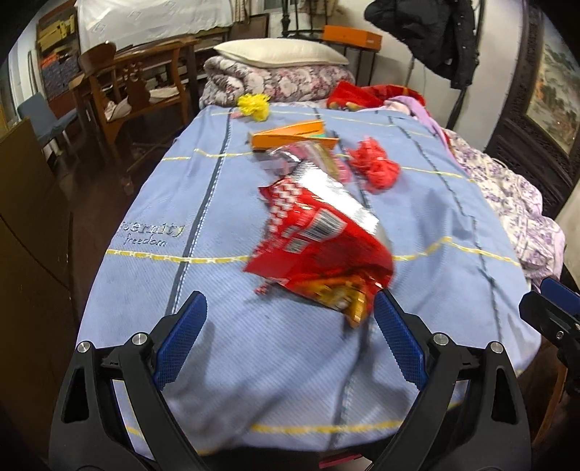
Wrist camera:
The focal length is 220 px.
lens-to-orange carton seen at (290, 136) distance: 24.5 centimetres
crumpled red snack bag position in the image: (319, 239)
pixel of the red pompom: (375, 167)
